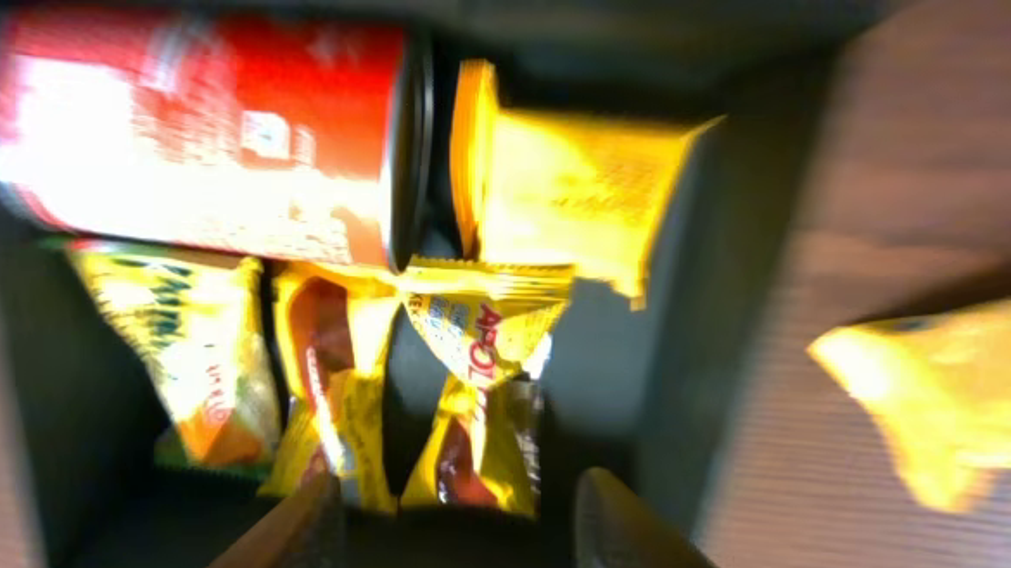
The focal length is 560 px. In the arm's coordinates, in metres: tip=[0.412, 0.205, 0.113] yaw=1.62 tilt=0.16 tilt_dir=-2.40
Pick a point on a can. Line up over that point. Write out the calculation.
Can: at (184, 128)
Going straight down, the gripper lands at: (481, 343)
Error right in the image ≈ -0.069 m
Error up in the image ≈ 0.062 m
Image right, in the arm's axes = (cos(yaw), sin(yaw)) = (cos(1.62), sin(1.62)) = (-0.049, 0.999)
Image up, in the arm's axes = (-sin(yaw), cos(yaw)) = (-0.999, -0.049)
Move = error right · image right + error up · image up = -0.069 · (-0.049, 0.999) + 0.062 · (-0.999, -0.049) = (-0.059, -0.072) m
Goal = tip + move = (0.412, 0.205) + (-0.059, -0.072) = (0.353, 0.133) m
Distance to move = √((-0.059)² + (-0.072)²) = 0.093 m
Already lined up (within 0.02 m)? 0.093 ≥ 0.02, so no
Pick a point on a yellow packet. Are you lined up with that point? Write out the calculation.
Yellow packet: at (920, 365)
Going straight down, the gripper lands at: (481, 343)
Error right in the image ≈ 0.144 m
Error up in the image ≈ -0.011 m
Image right, in the arm's axes = (cos(yaw), sin(yaw)) = (cos(1.62), sin(1.62)) = (-0.049, 0.999)
Image up, in the arm's axes = (-sin(yaw), cos(yaw)) = (-0.999, -0.049)
Move = error right · image right + error up · image up = 0.144 · (-0.049, 0.999) + (-0.011) · (-0.999, -0.049) = (0.004, 0.144) m
Goal = tip + move = (0.412, 0.205) + (0.004, 0.144) = (0.416, 0.349) m
Distance to move = √(0.004² + 0.144²) = 0.144 m
Lined up (within 0.02 m)? 0.144 ≥ 0.02, so no
